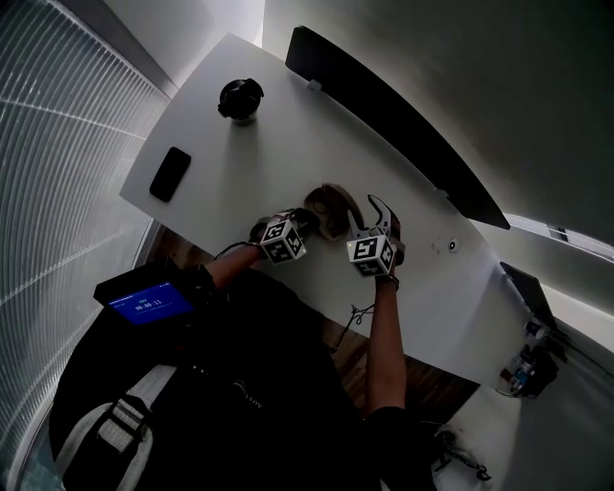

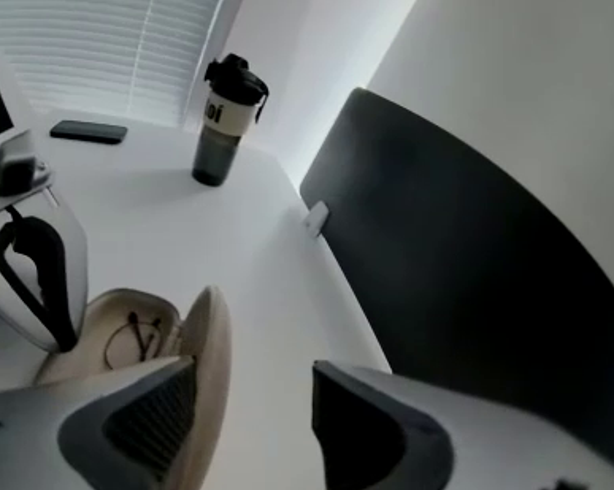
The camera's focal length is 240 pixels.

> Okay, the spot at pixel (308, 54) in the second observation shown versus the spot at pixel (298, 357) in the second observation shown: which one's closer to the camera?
spot at pixel (298, 357) in the second observation shown
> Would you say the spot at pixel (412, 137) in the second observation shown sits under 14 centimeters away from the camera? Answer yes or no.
no
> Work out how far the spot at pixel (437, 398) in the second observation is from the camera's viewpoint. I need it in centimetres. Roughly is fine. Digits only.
7
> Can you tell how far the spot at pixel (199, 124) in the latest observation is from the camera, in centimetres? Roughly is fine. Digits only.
55
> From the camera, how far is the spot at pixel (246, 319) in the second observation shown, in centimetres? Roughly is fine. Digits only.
27
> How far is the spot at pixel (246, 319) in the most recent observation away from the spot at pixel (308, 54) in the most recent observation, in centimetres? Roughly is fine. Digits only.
64
